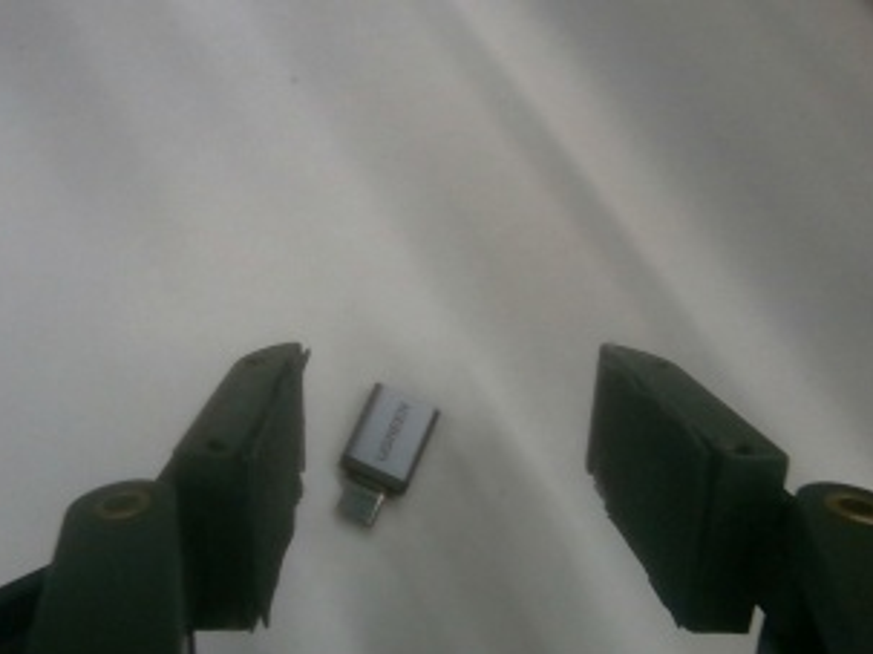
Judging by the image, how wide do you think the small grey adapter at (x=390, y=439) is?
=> 0.5 in.
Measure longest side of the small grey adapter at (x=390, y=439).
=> 1.1 in.
